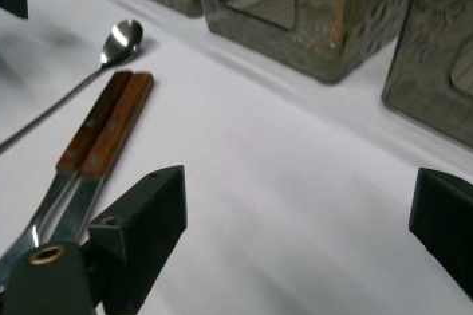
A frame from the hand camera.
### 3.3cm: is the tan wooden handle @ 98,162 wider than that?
no

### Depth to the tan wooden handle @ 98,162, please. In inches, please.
~7in

